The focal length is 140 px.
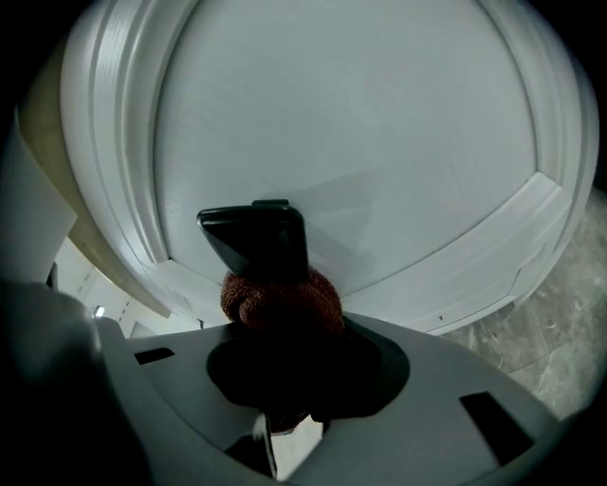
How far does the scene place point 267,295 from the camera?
0.076 m
